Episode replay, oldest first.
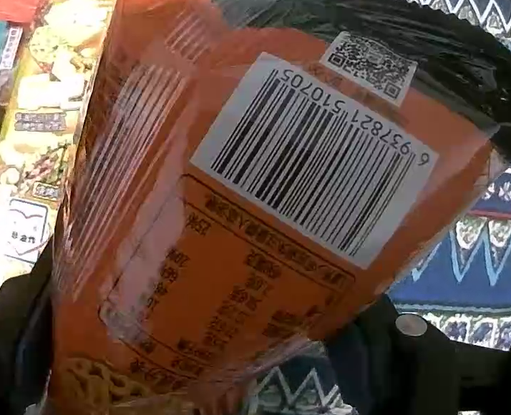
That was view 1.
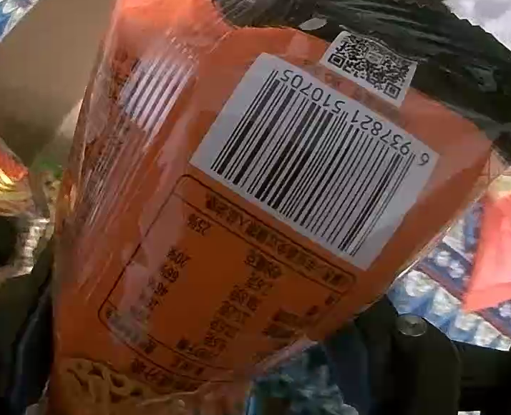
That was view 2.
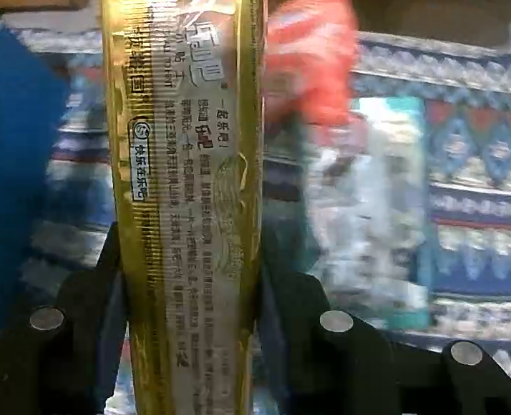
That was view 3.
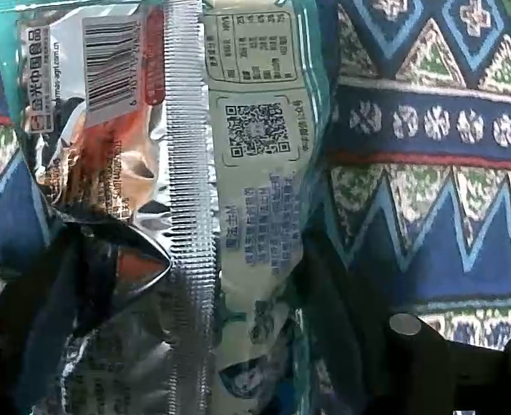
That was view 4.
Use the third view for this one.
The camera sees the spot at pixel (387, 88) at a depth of 303 mm.
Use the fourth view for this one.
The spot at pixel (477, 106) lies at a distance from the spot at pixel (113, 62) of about 168 mm.
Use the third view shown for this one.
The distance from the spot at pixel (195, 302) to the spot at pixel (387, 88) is 257 mm.
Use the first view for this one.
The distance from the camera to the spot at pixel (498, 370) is 78 mm.
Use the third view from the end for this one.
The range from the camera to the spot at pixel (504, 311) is 285 mm.
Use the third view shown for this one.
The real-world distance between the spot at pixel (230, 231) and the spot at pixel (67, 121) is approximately 313 mm.
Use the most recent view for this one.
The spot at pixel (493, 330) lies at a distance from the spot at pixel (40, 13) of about 229 mm.
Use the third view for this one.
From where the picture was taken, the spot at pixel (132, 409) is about 278 mm away.
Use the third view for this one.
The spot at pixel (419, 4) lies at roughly 408 mm from the camera.
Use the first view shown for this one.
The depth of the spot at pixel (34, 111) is 152 mm.
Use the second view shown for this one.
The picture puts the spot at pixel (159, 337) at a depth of 76 mm.
